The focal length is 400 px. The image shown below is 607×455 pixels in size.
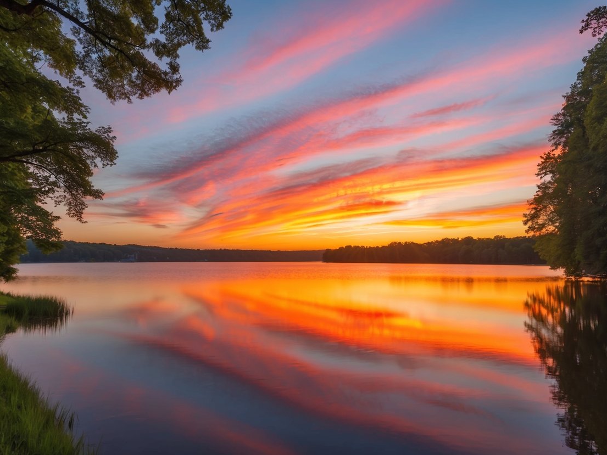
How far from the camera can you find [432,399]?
1172 cm

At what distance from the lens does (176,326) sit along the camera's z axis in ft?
84.1

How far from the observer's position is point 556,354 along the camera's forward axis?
1677cm

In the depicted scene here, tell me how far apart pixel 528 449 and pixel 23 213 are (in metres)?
25.9

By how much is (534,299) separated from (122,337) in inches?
1402

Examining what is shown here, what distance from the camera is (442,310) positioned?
105ft

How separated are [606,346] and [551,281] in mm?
54452

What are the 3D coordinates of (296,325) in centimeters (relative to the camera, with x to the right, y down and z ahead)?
(-43, 631, 2544)

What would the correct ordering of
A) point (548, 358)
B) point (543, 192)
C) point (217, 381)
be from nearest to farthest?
point (217, 381) < point (548, 358) < point (543, 192)

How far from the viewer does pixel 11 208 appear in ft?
65.2

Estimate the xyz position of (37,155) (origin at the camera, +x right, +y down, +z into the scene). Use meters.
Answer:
(-9.23, -2.49, 13.63)

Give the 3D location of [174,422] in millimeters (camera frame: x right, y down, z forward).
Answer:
(-3289, 4965, 10047)

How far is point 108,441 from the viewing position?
8858 millimetres

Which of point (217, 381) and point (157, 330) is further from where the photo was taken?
point (157, 330)

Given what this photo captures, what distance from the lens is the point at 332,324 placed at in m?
25.7

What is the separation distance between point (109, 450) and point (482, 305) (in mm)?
32872

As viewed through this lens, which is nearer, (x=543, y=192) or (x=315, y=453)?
(x=315, y=453)

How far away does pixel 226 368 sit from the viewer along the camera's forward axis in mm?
15349

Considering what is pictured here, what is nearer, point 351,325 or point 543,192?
point 351,325

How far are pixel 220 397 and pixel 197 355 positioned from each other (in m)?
6.03

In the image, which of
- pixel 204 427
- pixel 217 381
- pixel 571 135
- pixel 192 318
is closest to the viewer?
pixel 204 427

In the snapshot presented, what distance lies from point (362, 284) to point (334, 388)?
182ft

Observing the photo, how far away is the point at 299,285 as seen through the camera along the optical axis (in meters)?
63.3
